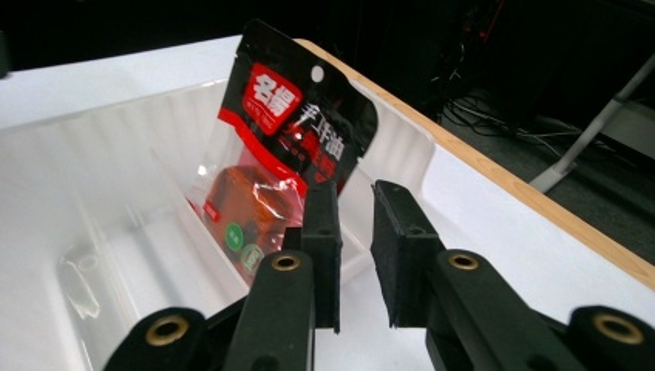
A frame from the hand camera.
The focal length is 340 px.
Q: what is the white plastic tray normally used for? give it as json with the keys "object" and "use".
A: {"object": "white plastic tray", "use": "holding or storing items"}
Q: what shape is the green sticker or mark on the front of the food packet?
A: it's round, like a small circle.
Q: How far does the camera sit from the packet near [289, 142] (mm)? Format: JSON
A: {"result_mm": 188}
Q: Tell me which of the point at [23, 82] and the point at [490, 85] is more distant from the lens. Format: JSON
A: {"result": "point at [490, 85]"}
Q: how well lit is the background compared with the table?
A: much darker than the table
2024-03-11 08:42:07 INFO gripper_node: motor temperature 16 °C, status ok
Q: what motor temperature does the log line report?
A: 16 °C
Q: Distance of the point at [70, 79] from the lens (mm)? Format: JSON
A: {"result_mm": 359}
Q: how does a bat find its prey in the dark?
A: many bats use echolocation, making high-pitched calls and listening for the echoes.
